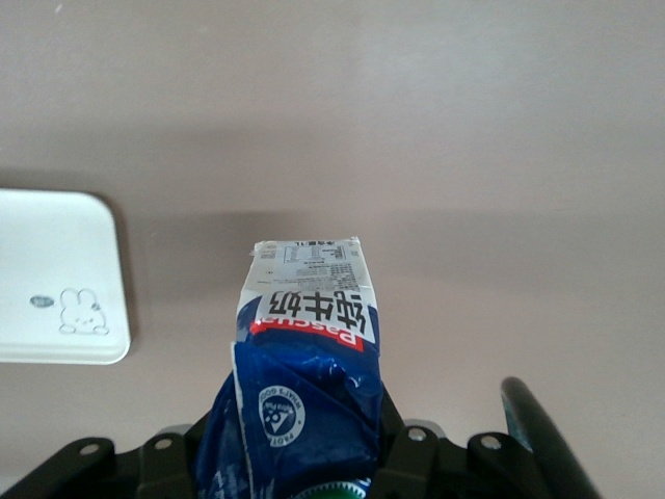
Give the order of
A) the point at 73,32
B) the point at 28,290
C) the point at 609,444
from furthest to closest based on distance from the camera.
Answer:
1. the point at 609,444
2. the point at 28,290
3. the point at 73,32

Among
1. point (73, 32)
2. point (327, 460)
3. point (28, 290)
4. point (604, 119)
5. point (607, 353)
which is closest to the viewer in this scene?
point (327, 460)

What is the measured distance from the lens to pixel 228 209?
452 millimetres

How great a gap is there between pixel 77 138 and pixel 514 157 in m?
0.470

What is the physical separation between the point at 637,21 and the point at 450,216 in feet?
0.850

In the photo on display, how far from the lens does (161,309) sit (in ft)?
1.626

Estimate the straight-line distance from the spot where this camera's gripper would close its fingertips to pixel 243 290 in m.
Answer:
0.052

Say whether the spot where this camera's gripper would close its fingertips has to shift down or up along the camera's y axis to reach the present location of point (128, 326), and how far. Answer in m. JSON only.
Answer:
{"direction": "down", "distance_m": 0.035}

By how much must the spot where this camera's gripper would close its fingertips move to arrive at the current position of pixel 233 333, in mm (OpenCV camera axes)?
(-119, 45, 347)

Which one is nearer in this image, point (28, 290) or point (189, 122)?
point (189, 122)

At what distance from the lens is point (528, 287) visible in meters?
0.498

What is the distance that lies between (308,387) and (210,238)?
1.206 feet

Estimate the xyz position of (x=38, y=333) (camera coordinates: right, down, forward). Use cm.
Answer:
(-37.0, 10.3, 49.8)

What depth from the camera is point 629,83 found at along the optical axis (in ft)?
1.361

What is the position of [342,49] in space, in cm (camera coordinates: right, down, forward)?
(0.7, -20.0, 39.7)

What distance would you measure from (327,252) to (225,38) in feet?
0.945

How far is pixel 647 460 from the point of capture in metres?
0.612

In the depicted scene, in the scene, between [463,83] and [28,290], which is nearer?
[463,83]

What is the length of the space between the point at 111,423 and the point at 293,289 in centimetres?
53.4

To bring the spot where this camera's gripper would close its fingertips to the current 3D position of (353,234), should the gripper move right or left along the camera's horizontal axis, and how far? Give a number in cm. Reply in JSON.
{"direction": "right", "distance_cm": 3.3}

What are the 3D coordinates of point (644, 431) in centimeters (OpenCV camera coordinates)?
(45.9, 26.8, 59.1)

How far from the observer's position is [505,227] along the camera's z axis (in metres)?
0.469

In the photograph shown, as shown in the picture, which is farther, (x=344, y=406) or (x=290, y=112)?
(x=290, y=112)

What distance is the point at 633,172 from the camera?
0.449 metres

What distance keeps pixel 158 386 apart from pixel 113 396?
0.216 ft

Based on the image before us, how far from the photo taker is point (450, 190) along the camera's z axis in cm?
45.1

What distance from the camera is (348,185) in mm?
446
